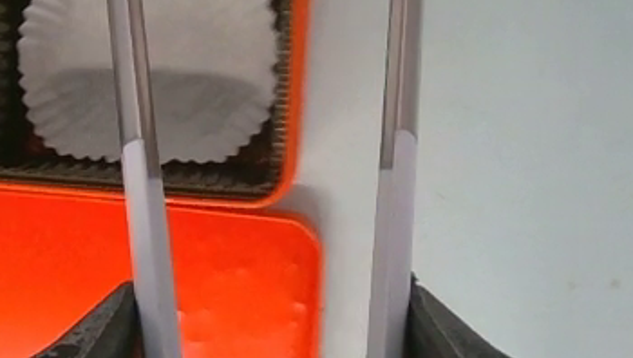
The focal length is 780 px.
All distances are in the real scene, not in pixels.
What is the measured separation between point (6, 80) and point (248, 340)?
0.443 ft

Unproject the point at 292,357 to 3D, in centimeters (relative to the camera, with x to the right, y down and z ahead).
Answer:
(-1.0, 7.2, 31.2)

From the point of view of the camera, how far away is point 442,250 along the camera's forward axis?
12.13 inches

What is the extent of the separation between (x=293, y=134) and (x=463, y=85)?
0.08m

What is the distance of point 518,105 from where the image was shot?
0.30 metres

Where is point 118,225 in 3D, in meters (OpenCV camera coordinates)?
(-0.078, 0.018, 0.304)

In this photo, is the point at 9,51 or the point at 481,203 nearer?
the point at 9,51

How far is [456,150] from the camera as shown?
0.30m

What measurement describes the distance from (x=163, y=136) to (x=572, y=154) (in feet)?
0.51

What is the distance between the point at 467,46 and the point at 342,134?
5.7 centimetres

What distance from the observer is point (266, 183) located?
0.841 ft

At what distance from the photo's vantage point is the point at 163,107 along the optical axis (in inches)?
11.53

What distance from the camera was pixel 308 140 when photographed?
30.2cm

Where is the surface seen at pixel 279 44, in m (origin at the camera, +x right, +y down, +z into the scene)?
(-0.013, -0.047, 0.277)

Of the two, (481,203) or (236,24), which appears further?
(481,203)

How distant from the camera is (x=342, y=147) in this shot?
0.30 meters

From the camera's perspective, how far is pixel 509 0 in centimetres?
29.4

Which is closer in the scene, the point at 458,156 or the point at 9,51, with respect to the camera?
the point at 9,51

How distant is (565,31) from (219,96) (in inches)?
5.13

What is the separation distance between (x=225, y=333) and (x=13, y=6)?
146 millimetres

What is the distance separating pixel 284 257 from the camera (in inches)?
12.04
